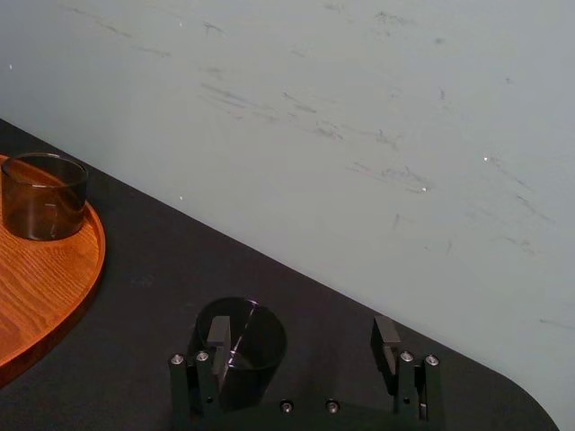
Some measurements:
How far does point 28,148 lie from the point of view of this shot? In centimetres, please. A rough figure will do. I'd estimate 48 cm.
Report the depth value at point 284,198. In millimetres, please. The depth is 432 mm.
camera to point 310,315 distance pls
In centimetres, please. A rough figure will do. It's 38 cm away.
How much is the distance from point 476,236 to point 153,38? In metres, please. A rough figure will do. Straight line: 0.43 m.
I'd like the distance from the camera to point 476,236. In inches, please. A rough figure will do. Its depth is about 15 in.
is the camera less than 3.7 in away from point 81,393 no
